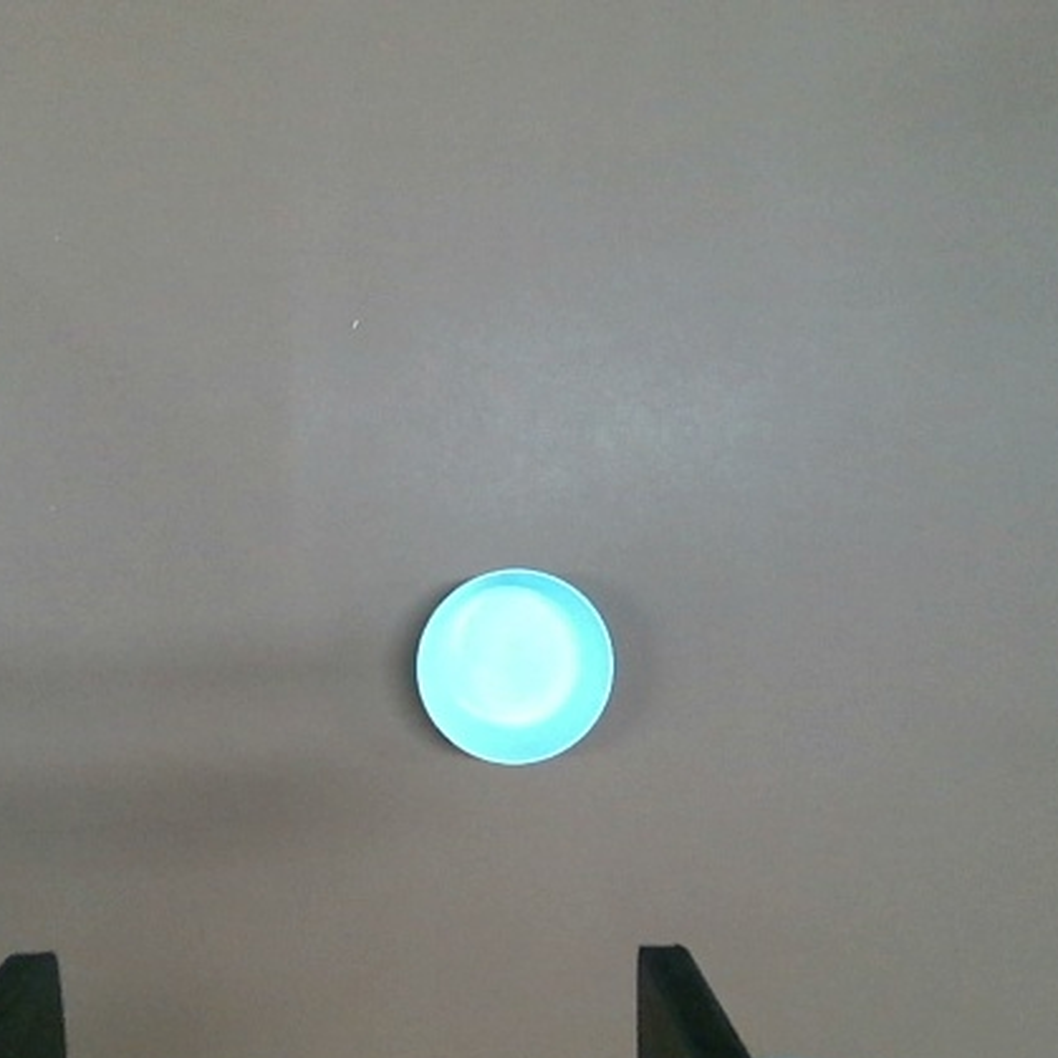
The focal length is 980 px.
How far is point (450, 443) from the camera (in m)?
0.626
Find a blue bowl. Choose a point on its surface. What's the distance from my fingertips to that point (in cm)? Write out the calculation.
Where the fingertips would meet: pixel (351, 965), depth ≈ 16.4 cm
Blue bowl: pixel (513, 662), depth ≈ 63.5 cm
Ahead = object depth - fingertip depth = 63.5 - 16.4 = 47.1 cm
Right of the fingertips ≈ 7.5 cm
Down from the fingertips ≈ -2.5 cm
Total distance = √(ahead² + right² + down²) = √(47.1² + 7.5² + (-2.5)²) = 47.8 cm
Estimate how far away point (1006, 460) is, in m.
0.624
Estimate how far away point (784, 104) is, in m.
0.604
